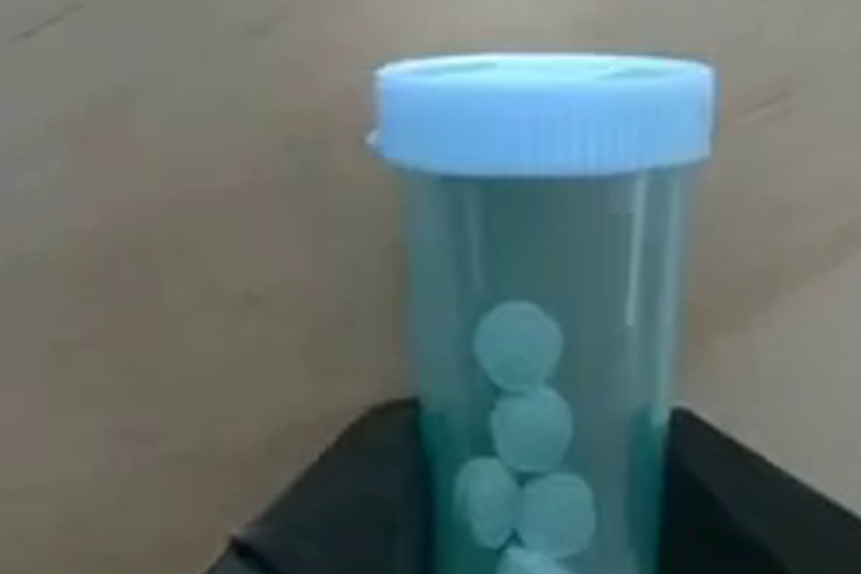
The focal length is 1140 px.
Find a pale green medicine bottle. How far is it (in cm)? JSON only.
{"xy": [547, 148], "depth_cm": 8.4}
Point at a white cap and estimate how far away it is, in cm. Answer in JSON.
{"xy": [484, 113], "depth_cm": 8.4}
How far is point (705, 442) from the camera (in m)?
0.096
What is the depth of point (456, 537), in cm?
9.4
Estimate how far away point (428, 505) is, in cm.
9.6
